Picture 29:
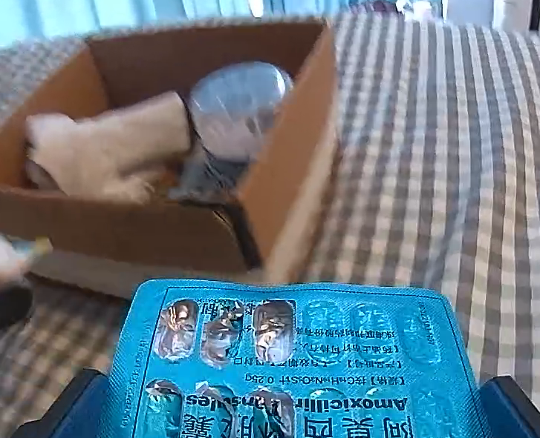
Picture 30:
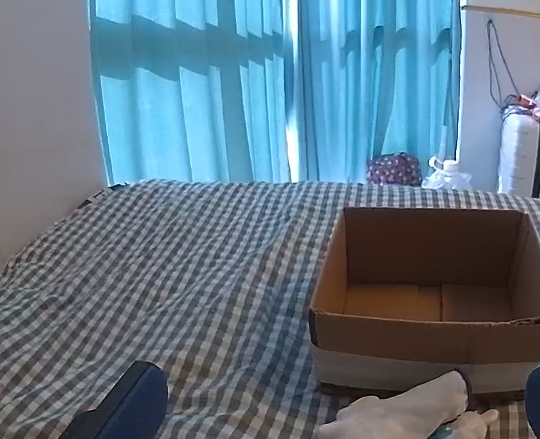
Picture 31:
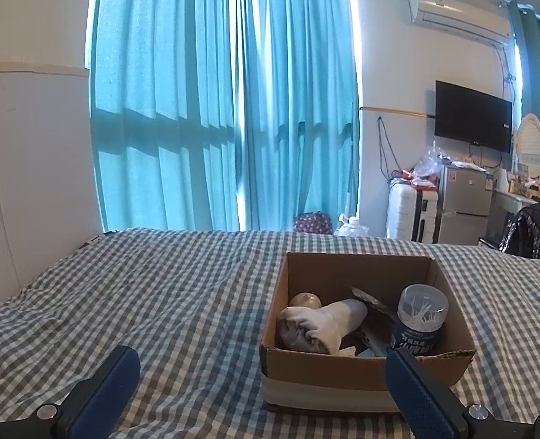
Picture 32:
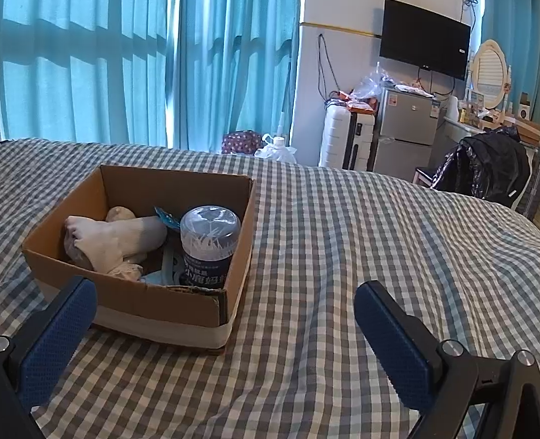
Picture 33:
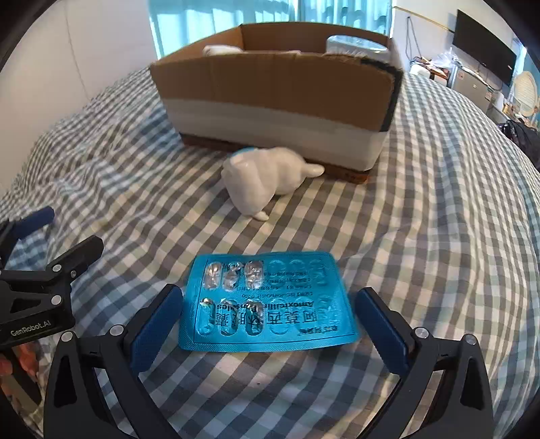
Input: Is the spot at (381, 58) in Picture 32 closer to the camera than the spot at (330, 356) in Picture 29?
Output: no
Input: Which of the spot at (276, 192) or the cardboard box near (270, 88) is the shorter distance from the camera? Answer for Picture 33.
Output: the cardboard box near (270, 88)
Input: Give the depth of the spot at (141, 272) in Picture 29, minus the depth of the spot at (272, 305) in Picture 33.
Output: 135 mm
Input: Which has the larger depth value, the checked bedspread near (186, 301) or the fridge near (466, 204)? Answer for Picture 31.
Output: the fridge
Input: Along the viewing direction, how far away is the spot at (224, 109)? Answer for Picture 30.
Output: 1583 mm
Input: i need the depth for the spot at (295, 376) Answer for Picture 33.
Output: 88 mm
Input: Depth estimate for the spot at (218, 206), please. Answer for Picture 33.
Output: 160 mm
